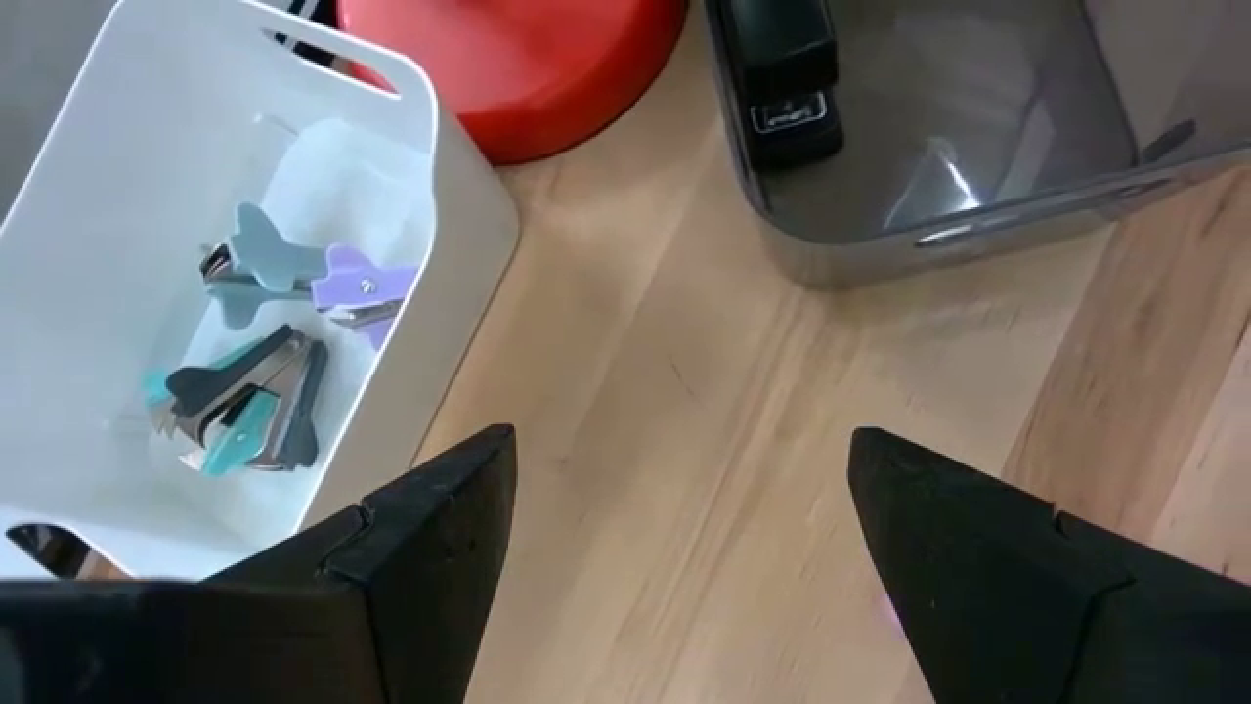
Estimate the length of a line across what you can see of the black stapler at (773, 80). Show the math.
Physical size ≈ 3.3 cm
Opposite edges: (736, 86), (836, 70)
Size in pixels = √((836 − 736)² + (86 − 70)²) = 101 px
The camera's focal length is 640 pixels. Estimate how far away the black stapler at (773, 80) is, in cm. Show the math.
Depth = focal length × physical size ÷ size in pixels = 640 × 3.3 ÷ 101 = 20.9 cm
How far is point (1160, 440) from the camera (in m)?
0.196
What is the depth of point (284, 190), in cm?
28.0
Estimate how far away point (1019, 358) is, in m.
0.209
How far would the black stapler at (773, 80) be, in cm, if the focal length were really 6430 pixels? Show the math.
Depth = focal length × physical size ÷ size in pixels = 6430 × 3.3 ÷ 101 = 210.1 cm
